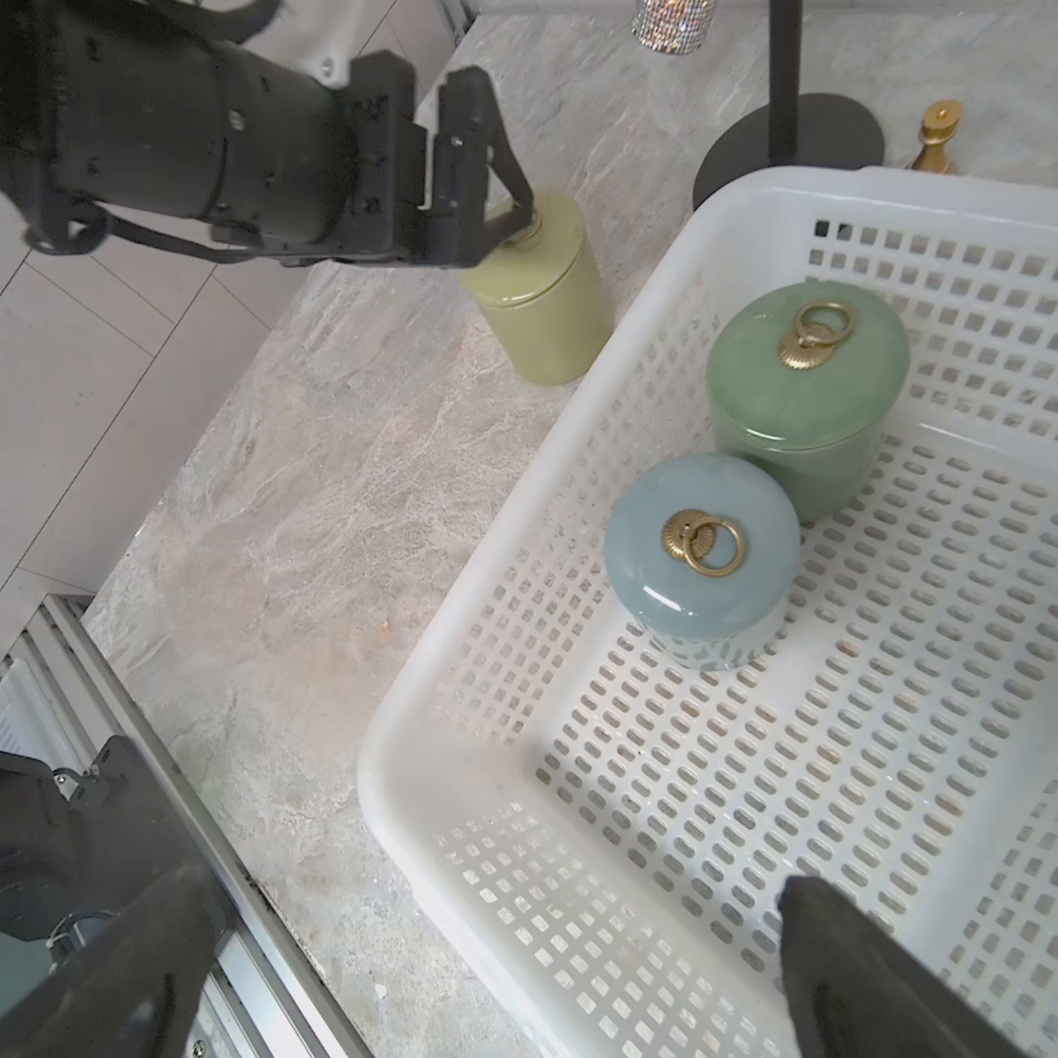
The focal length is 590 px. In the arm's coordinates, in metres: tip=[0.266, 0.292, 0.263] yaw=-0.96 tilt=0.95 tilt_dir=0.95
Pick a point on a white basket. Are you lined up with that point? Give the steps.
White basket: at (1042, 729)
Going straight down, the gripper lands at: (703, 856)
Error right in the image ≈ 0.148 m
Error up in the image ≈ 0.048 m
Image right, in the arm's axes = (cos(yaw), sin(yaw)) = (cos(-0.96), sin(-0.96)) = (0.574, -0.819)
Image up, in the arm's axes = (-sin(yaw), cos(yaw)) = (0.819, 0.574)
Move = error right * image right + error up * image up = 0.148 * (0.574, -0.819) + 0.048 * (0.819, 0.574) = (0.124, -0.094) m
Goal = tip + move = (0.266, 0.292) + (0.124, -0.094) = (0.390, 0.198) m
Distance to move = sqrt(0.124^2 + (-0.094)^2) = 0.156 m
Lined up (within 0.02 m)? 0.156 >= 0.02, so no
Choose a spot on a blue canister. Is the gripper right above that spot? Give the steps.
Blue canister: at (702, 541)
Going straight down, the gripper lands at: (703, 856)
Error right in the image ≈ 0.028 m
Error up in the image ≈ 0.115 m
Image right, in the arm's axes = (cos(yaw), sin(yaw)) = (cos(-0.96), sin(-0.96)) = (0.574, -0.819)
Image up, in the arm's axes = (-sin(yaw), cos(yaw)) = (0.819, 0.574)
Move = error right * image right + error up * image up = 0.028 * (0.574, -0.819) + 0.115 * (0.819, 0.574) = (0.110, 0.043) m
Goal = tip + move = (0.266, 0.292) + (0.110, 0.043) = (0.376, 0.335) m
Distance to move = sqrt(0.110^2 + 0.043^2) = 0.118 m
Lined up (within 0.02 m)? 0.118 >= 0.02, so no
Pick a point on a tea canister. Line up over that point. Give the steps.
Tea canister: at (808, 368)
Going straight down, the gripper lands at: (703, 856)
Error right in the image ≈ 0.080 m
Error up in the image ≈ 0.179 m
Image right, in the arm's axes = (cos(yaw), sin(yaw)) = (cos(-0.96), sin(-0.96)) = (0.574, -0.819)
Image up, in the arm's axes = (-sin(yaw), cos(yaw)) = (0.819, 0.574)
Move = error right * image right + error up * image up = 0.080 * (0.574, -0.819) + 0.179 * (0.819, 0.574) = (0.193, 0.037) m
Goal = tip + move = (0.266, 0.292) + (0.193, 0.037) = (0.459, 0.329) m
Distance to move = sqrt(0.193^2 + 0.037^2) = 0.197 m
Lined up to begin with (within 0.02 m)? 0.197 >= 0.02, so no
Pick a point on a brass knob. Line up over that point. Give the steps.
Brass knob: at (942, 115)
Going straight down, the gripper lands at: (703, 856)
Error right in the image ≈ 0.178 m
Error up in the image ≈ 0.343 m
Image right, in the arm's axes = (cos(yaw), sin(yaw)) = (cos(-0.96), sin(-0.96)) = (0.574, -0.819)
Image up, in the arm's axes = (-sin(yaw), cos(yaw)) = (0.819, 0.574)
Move = error right * image right + error up * image up = 0.178 * (0.574, -0.819) + 0.343 * (0.819, 0.574) = (0.383, 0.051) m
Goal = tip + move = (0.266, 0.292) + (0.383, 0.051) = (0.649, 0.343) m
Distance to move = sqrt(0.383^2 + 0.051^2) = 0.386 m
Lined up to begin with (within 0.02 m)? 0.386 >= 0.02, so no
